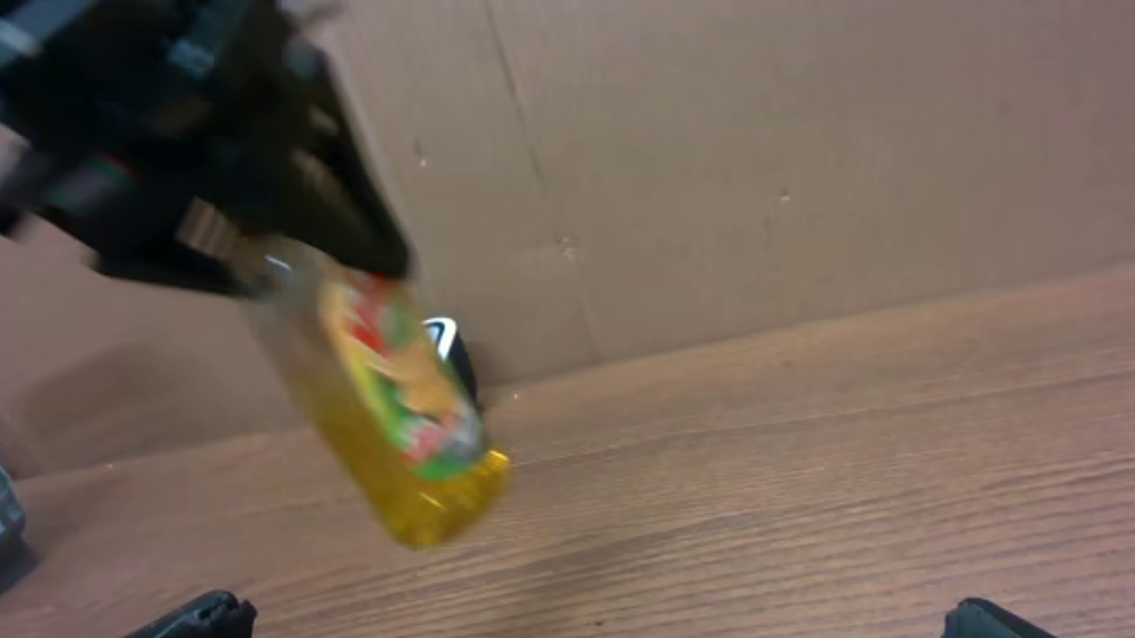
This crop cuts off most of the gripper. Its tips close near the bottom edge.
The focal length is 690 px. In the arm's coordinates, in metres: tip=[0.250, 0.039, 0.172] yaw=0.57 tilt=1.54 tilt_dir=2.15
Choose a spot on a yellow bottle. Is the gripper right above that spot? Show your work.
Yellow bottle: pixel (428, 492)
Spot straight below the gripper: below the picture
Error right in the picture ≈ -0.091 m
Error up in the picture ≈ 0.144 m
Picture right, in the arm's axes = (cos(yaw), sin(yaw)) = (cos(0.57), sin(0.57)) = (0.842, 0.540)
Picture up, in the arm's axes = (-sin(yaw), cos(yaw)) = (-0.540, 0.842)
Move = error right · picture right + error up · picture up = -0.091 · (0.842, 0.540) + 0.144 · (-0.540, 0.842) = (-0.154, 0.072) m
Goal = tip + move = (0.250, 0.039) + (-0.154, 0.072) = (0.096, 0.111) m
Length of the move = √((-0.154)² + 0.072²) = 0.170 m
Lined up (within 0.02 m)? 0.170 ≥ 0.02, so no
